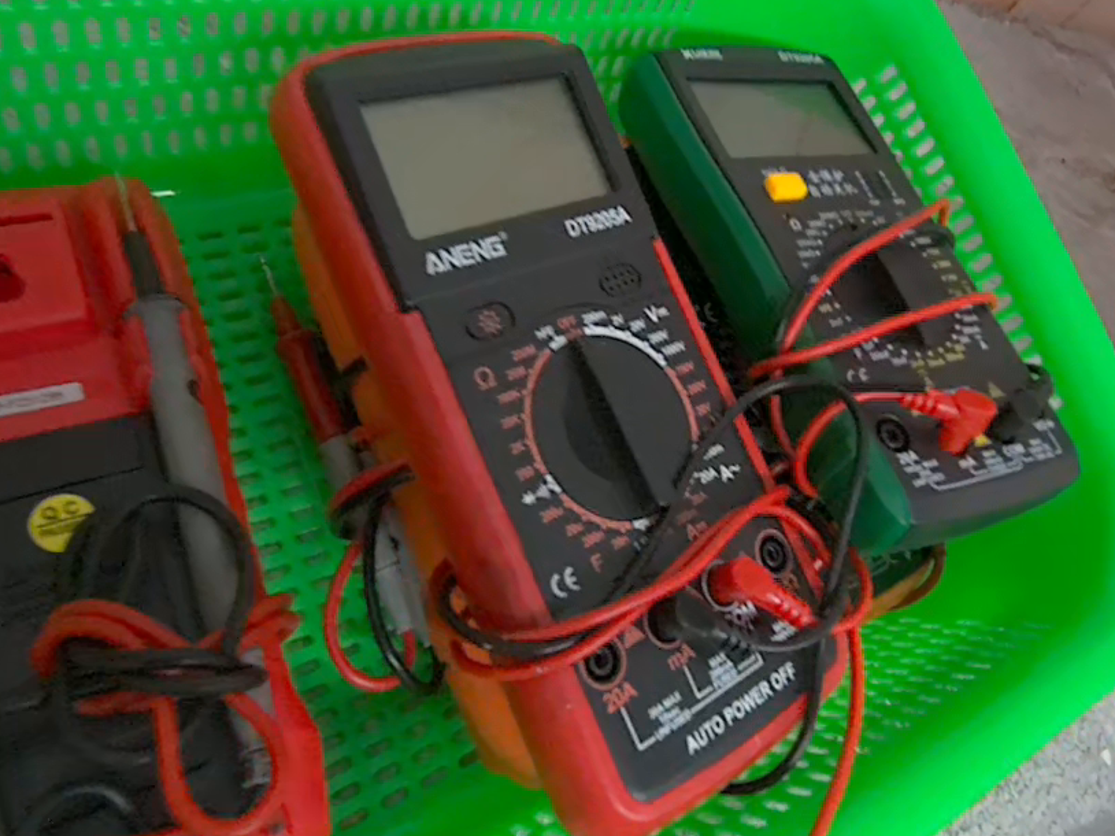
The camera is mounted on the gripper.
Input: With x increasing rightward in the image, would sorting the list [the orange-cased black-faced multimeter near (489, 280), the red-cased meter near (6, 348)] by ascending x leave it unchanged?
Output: No
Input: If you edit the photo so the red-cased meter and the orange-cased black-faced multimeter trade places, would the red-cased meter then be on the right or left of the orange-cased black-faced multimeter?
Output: Right
